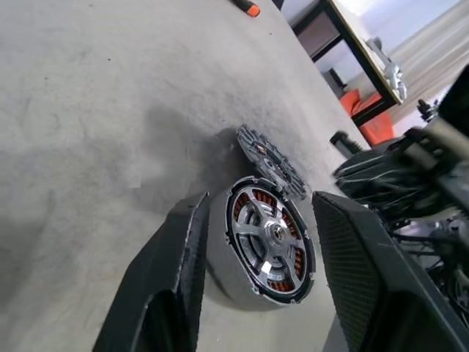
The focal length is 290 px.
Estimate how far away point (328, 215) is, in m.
0.092
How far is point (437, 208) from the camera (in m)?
0.188
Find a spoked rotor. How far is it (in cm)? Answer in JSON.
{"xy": [269, 236], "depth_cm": 17.4}
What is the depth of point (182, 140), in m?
0.204
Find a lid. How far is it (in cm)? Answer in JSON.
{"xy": [270, 160], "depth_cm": 24.8}
